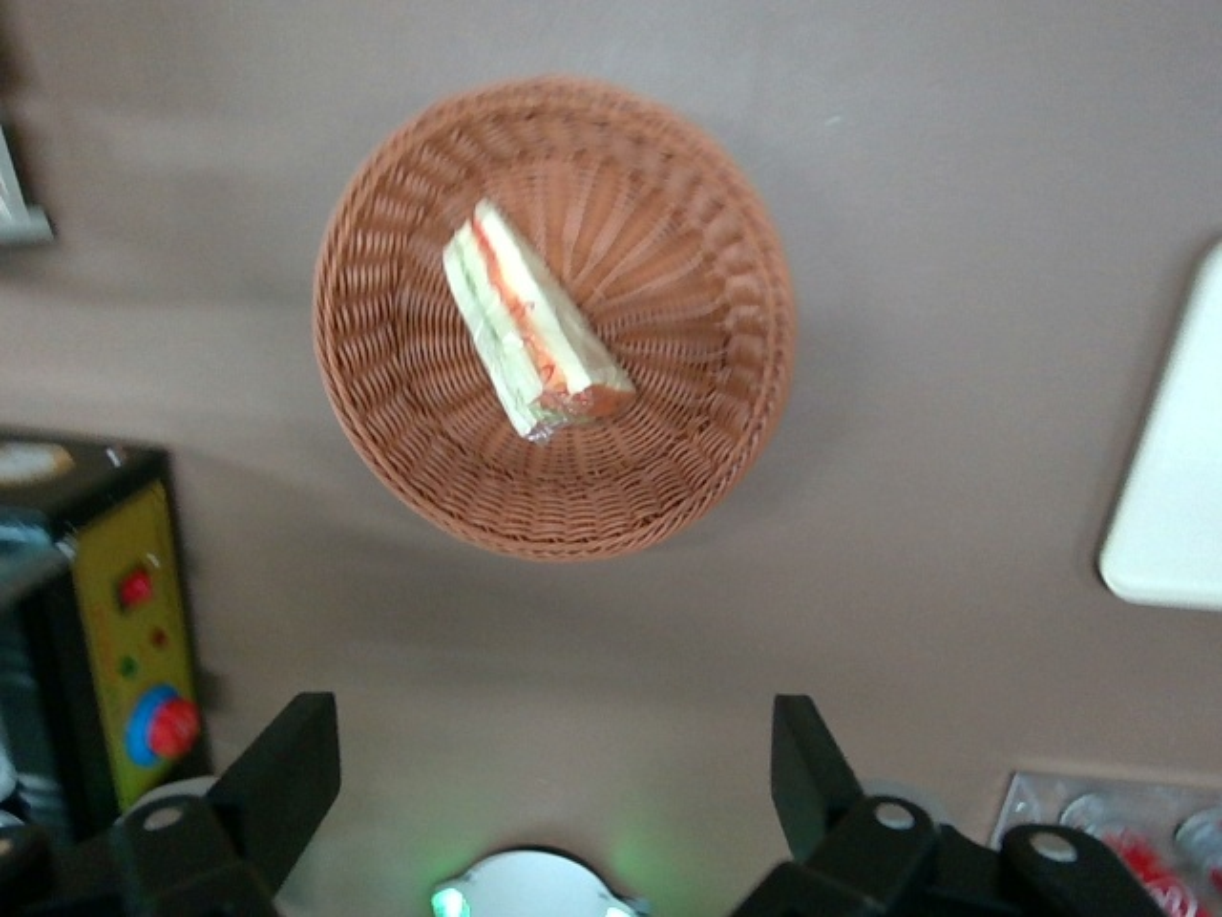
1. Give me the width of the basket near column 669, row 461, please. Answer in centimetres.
28.8cm
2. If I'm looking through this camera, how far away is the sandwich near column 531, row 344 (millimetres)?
398mm
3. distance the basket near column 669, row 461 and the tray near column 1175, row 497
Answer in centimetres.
36.1cm
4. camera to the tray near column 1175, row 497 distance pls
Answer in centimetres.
52.3cm
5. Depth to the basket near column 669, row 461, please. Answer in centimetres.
51.3cm
